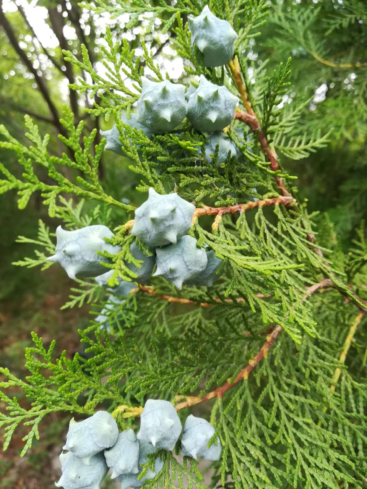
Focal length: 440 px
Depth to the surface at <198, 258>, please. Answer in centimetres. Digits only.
11.6
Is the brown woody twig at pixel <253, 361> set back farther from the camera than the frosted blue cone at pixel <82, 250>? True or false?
true
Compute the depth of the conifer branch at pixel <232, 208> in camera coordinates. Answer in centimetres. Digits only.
13.9
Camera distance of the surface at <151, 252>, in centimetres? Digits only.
12.1
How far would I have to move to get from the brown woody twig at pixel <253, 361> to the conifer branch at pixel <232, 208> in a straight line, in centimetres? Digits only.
5.8
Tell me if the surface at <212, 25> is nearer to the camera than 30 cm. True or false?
true
